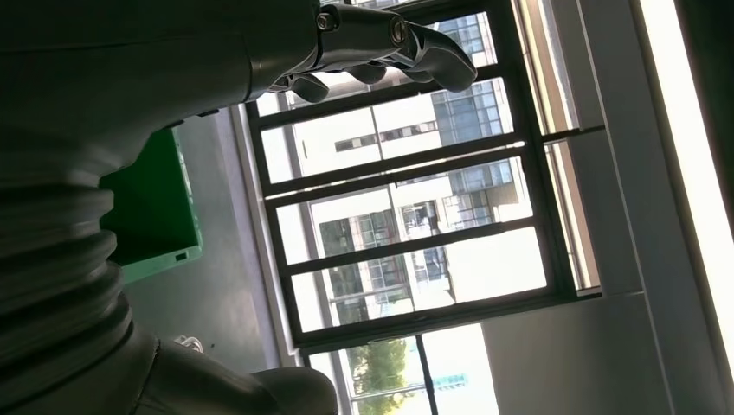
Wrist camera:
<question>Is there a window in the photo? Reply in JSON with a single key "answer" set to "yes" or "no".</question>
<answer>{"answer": "yes"}</answer>
<question>Could you check which is nearer to the camera, the spot at pixel [651, 122] or the spot at pixel [383, 132]?</question>
<answer>the spot at pixel [651, 122]</answer>
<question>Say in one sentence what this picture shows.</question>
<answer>A tilted indoor view shows dark robot hand parts in front of a large black-framed window, with a green plastic bin on a grey surface to the left.</answer>
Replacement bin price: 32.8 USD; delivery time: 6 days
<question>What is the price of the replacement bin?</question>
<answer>The replacement bin costs 32.8 USD.</answer>
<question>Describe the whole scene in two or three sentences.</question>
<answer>The camera is tilted sideways in a room, with dark robotic parts, including jointed fingers, filling the left and top of the view. Behind them are a green plastic bin on a grey surface and a large window with dark frames. Bright daylight shows buildings and some green foliage outside, and a bright strip of light runs down the right side.</answer>
<question>Depth estimate for the box @ [151, 217], please.</question>
<answer>0.47 m</answer>
